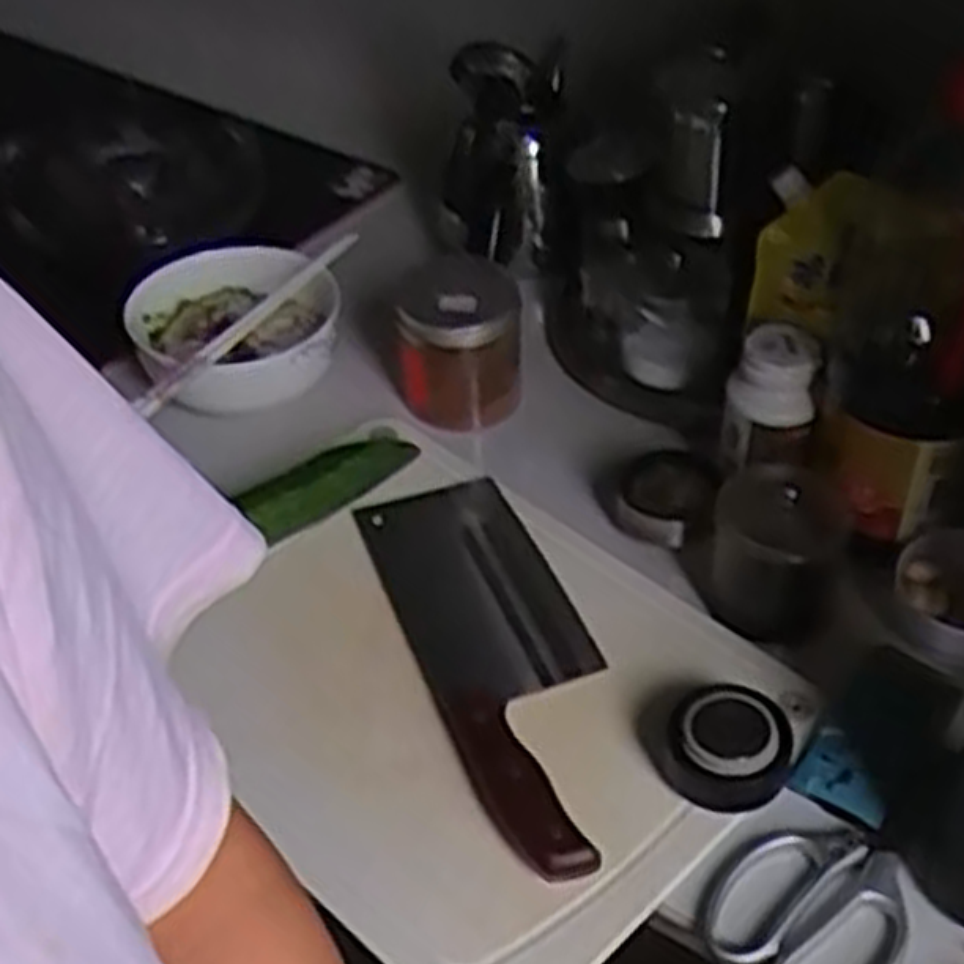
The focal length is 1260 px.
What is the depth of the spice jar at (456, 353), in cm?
89.8
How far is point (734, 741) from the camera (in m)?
0.65
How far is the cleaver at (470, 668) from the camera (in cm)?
73.3
